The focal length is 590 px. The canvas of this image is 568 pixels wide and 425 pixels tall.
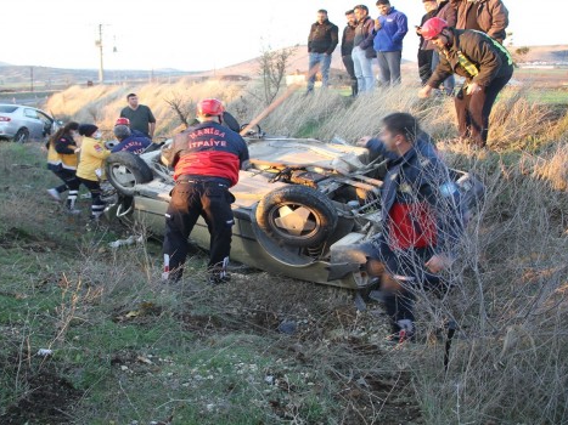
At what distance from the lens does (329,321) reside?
15.0 feet

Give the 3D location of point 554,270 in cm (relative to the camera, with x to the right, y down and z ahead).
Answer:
(138, 30, 308)

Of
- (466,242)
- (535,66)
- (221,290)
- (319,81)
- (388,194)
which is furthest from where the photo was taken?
(319,81)

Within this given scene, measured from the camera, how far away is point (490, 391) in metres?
2.91

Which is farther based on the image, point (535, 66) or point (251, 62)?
point (251, 62)

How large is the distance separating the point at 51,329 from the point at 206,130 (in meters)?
2.33

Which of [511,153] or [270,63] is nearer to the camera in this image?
[511,153]

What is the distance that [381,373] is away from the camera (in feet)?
11.5

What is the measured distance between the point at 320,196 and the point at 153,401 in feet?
7.61

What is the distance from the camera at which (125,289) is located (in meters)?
4.42

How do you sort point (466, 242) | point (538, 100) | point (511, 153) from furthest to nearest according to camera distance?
point (538, 100) → point (511, 153) → point (466, 242)

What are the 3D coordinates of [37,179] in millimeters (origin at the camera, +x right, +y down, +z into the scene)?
(-4401, -597, 10194)

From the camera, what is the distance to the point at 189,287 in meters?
4.73

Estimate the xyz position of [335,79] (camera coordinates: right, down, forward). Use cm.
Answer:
(116, -305, 1350)

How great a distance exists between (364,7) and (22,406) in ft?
30.9

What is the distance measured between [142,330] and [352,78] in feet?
29.5

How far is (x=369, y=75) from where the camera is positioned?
10878mm

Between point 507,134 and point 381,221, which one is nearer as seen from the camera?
point 381,221

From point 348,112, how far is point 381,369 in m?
6.58

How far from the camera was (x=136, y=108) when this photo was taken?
10.9 m

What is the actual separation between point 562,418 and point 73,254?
4.66 meters

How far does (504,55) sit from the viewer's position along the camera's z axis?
6565mm

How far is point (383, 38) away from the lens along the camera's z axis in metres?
9.93
